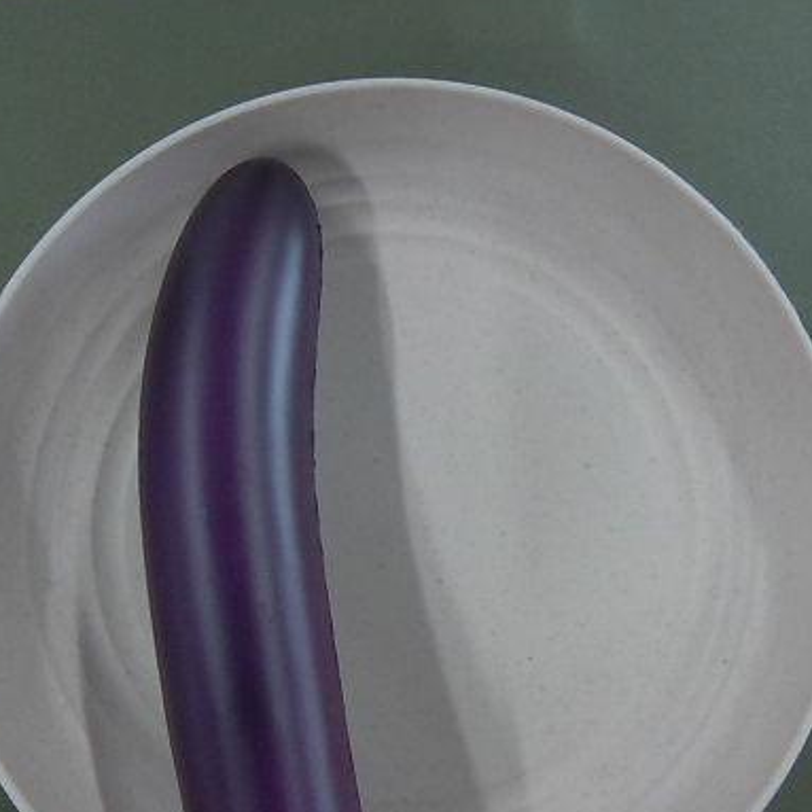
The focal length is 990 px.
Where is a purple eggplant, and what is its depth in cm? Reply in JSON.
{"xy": [253, 704], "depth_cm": 21.9}
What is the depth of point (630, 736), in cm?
26.1
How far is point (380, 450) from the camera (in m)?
0.27
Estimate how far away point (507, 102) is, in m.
0.27
